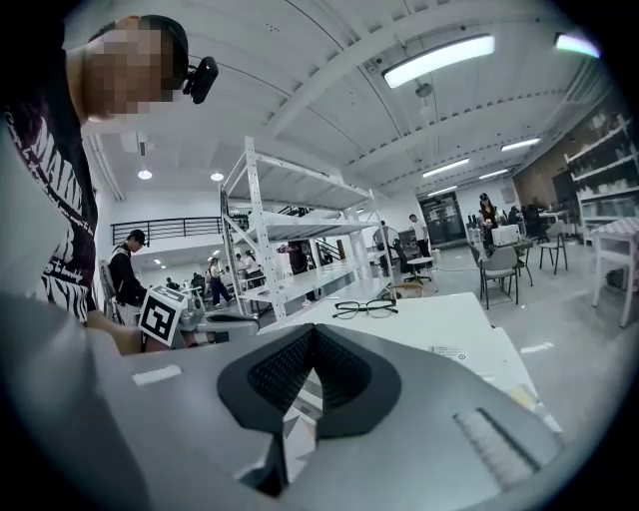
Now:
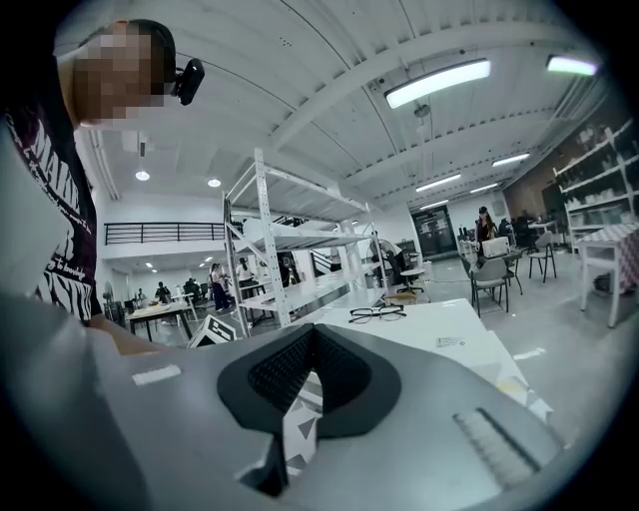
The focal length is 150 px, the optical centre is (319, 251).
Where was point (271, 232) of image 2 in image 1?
[262, 221]
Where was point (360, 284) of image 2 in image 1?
[366, 274]
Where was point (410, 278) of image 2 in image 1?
[417, 267]
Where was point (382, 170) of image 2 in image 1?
[387, 155]
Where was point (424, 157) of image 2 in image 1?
[430, 140]
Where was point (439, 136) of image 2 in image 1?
[445, 118]
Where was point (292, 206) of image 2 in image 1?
[292, 195]
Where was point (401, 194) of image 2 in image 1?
[408, 180]
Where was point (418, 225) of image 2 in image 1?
[426, 212]
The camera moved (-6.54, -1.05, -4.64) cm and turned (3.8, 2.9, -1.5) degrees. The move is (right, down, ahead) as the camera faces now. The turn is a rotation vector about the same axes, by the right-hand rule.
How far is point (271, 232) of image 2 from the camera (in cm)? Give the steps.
Match in image 1: (262, 221)
Lens distortion: small
With the camera's turn undone = (262, 221) rotated by (-3.8, -2.9, 1.5) degrees = (255, 229)
Disparity in x = 255 - 271 = -16 px
Pixels from centre = 255 - 319 = -64 px
Depth = (focal length · move right - pixels from centre · move ahead) / disparity = (150 · (-6.54) - (-64) · (-4.64)) / (-16) = (-981 - 296.96) / (-16) = -1277.96 / (-16) = 79.9 cm
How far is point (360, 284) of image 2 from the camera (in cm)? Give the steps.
Match in image 1: (366, 274)
Lens distortion: small
With the camera's turn undone = (366, 274) rotated by (-3.8, -2.9, 1.5) degrees = (358, 285)
Disparity in x = 358 - 360 = -2 px, too small to triangulate
Depth by eye ≈ 244.0 cm
